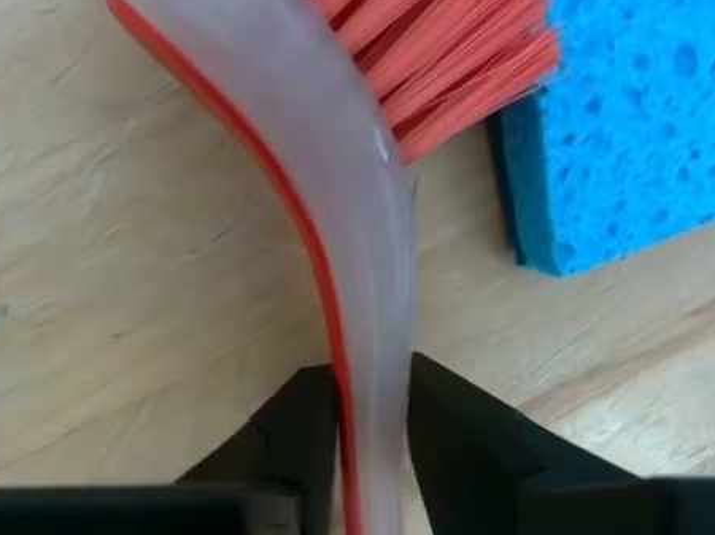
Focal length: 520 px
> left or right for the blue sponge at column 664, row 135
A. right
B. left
A.
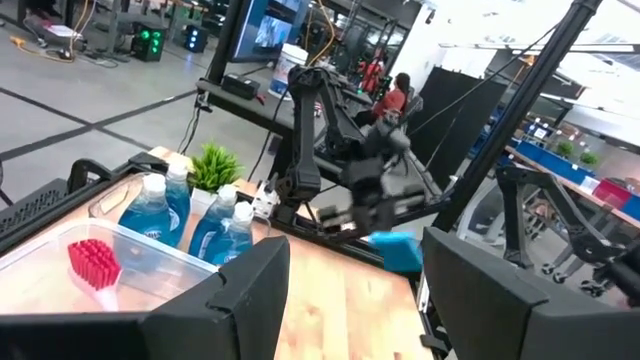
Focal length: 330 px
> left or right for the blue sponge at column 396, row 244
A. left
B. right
B.
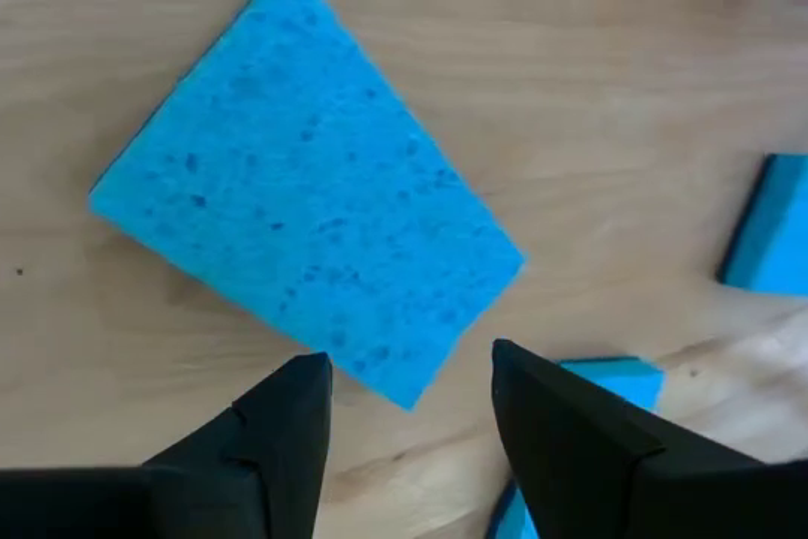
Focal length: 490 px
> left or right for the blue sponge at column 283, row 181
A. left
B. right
A.
